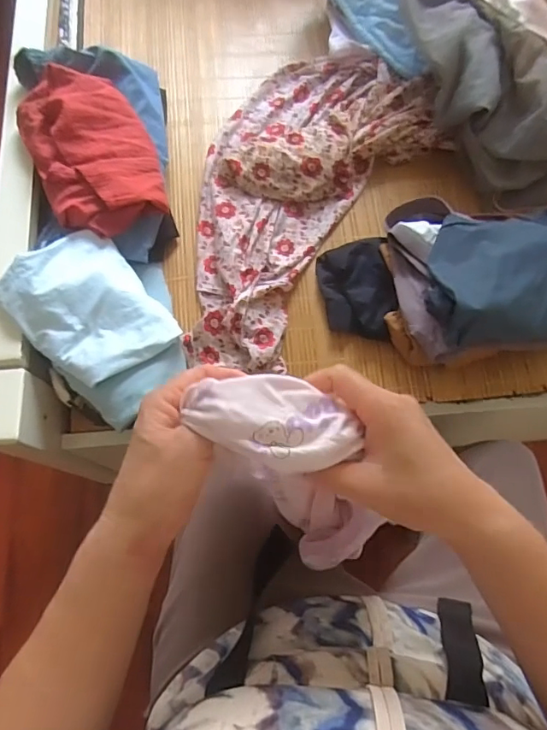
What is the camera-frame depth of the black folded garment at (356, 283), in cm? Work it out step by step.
Opposite edges: (368, 238), (368, 340)
Physical size across the view ≈ 14.8 cm
Size in the image = 340 − 238 = 102 px
Focal length ≈ 490 px
Distance from the camera = focal length × physical size ÷ size in the image = 490 × 14.8 ÷ 102 = 71.1 cm
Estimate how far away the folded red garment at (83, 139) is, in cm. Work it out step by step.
Opposite edges: (50, 62), (121, 233)
Physical size across the view ≈ 26.4 cm
Size in the image = √((121 − 50)² + (233 − 62)²) = 185 px
Distance from the camera = focal length × physical size ÷ size in the image = 490 × 26.4 ÷ 185 = 69.9 cm
